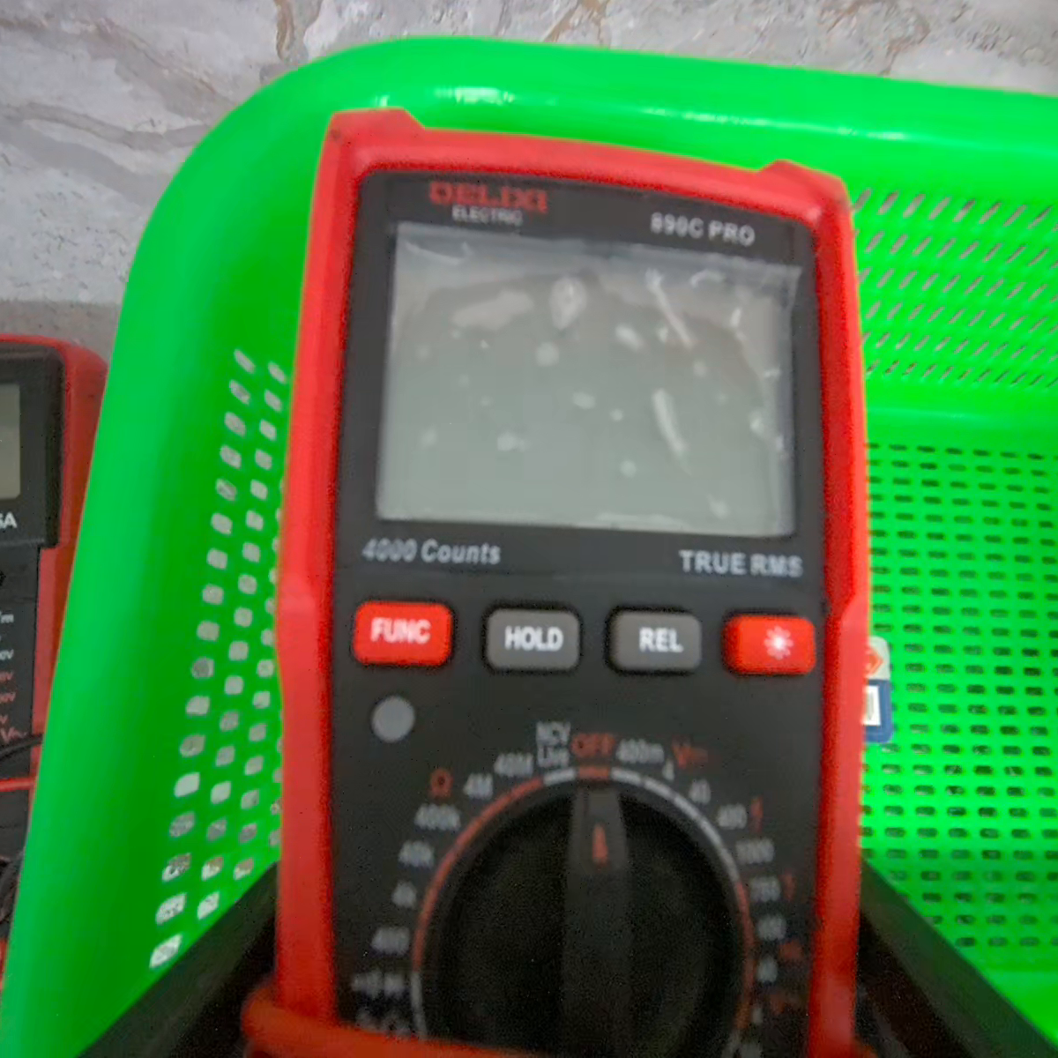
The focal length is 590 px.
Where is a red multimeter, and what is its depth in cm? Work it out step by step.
Position in the image: (577, 545)
Edge pixels: (280, 581), (865, 599)
Span in the image = √((865 - 280)² + (599 - 581)²) = 585 px
True span ≈ 6.9 cm
Depth = focal length · true span / span in the image = 590 · 6.9 / 585 = 7.0 cm
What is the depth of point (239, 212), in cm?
13.1
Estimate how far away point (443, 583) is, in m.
0.069
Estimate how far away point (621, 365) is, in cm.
7.4
